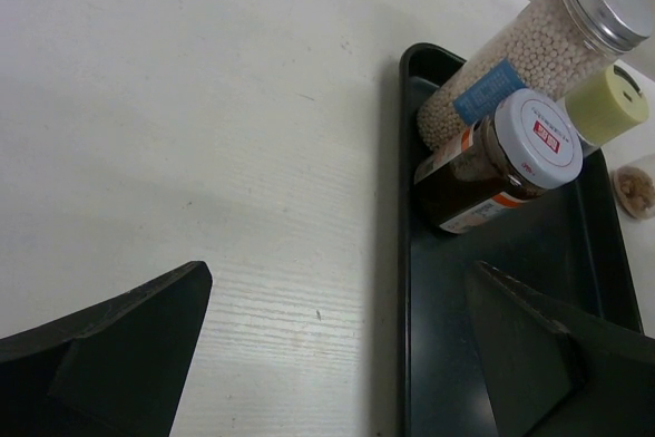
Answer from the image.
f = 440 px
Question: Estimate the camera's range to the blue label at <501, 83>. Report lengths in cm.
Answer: 27.2 cm

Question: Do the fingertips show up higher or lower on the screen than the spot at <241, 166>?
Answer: Lower

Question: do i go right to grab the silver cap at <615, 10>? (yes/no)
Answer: Yes

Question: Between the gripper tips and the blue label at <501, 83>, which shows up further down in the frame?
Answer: The gripper tips

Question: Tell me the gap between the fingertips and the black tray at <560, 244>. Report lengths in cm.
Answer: 30.0 cm

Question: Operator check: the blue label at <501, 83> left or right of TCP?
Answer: Right

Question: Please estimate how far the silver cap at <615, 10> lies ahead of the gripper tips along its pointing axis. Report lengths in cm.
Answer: 14.4 cm

